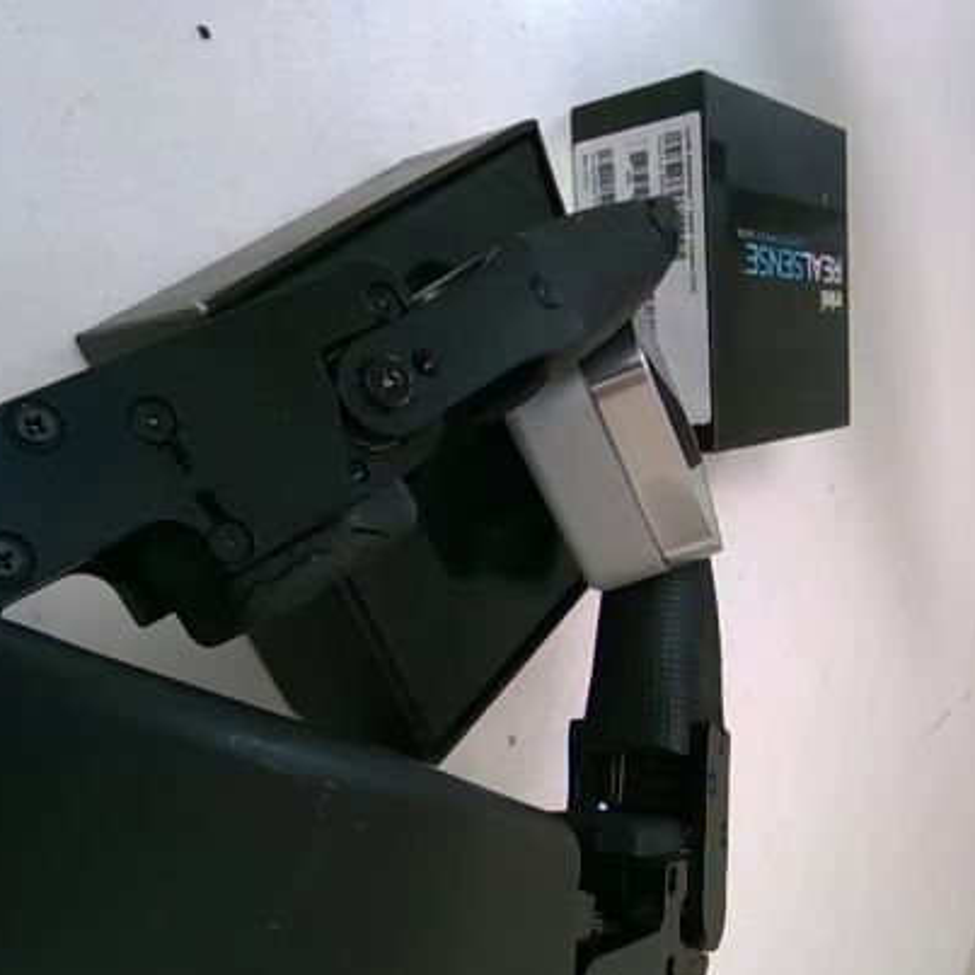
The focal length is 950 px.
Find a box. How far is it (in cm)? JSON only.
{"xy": [753, 303], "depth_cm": 25.0}
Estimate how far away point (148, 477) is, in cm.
7.6
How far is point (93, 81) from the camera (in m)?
0.15
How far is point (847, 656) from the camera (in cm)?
41.0
